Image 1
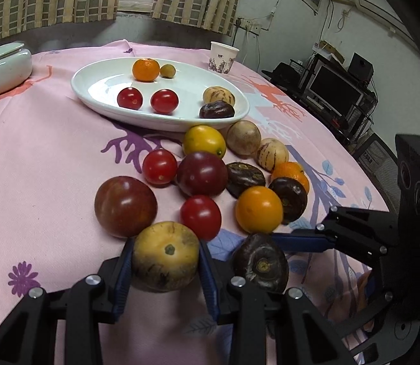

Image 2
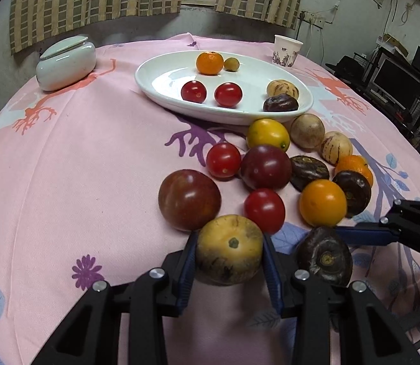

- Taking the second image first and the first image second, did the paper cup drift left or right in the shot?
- left
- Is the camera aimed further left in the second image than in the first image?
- yes
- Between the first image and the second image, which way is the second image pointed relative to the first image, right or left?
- left
